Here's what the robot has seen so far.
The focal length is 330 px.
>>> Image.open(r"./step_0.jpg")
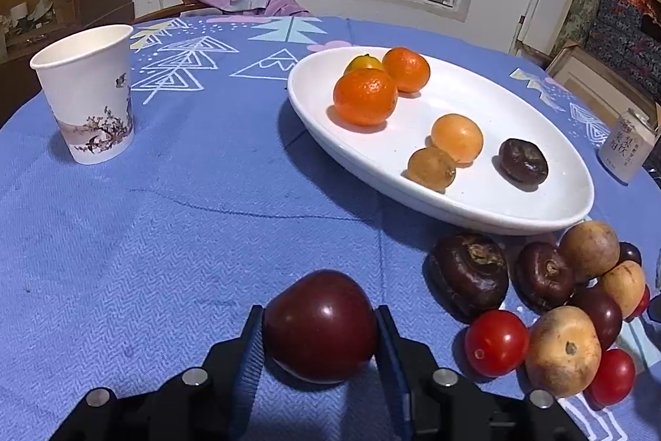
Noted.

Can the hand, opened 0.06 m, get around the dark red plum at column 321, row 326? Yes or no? yes
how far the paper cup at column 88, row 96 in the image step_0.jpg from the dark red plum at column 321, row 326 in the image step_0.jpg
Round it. They're about 0.19 m apart.
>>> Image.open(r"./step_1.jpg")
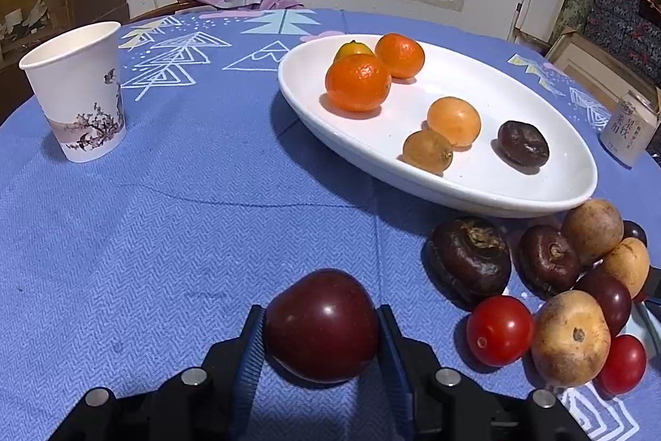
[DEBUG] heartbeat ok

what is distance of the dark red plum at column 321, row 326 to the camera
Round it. About 0.10 m from the camera.
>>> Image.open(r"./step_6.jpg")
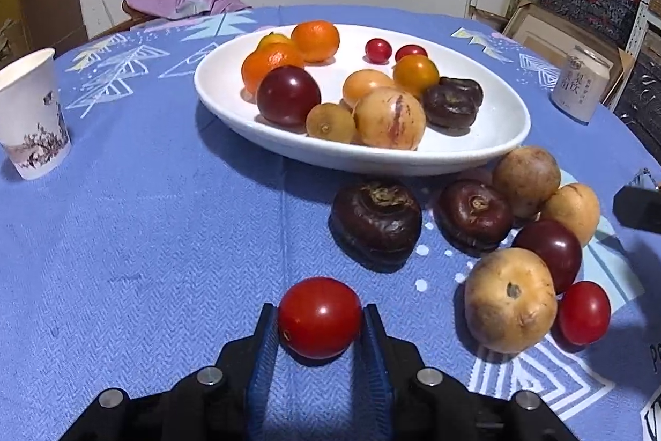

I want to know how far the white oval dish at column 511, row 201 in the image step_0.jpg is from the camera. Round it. It's roughly 0.20 m from the lens.
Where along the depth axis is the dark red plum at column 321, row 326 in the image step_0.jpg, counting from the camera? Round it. 0.10 m, roughly.
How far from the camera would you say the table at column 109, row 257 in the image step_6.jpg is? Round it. I'd say 0.14 m.
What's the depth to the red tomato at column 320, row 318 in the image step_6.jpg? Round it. Depth: 0.11 m.
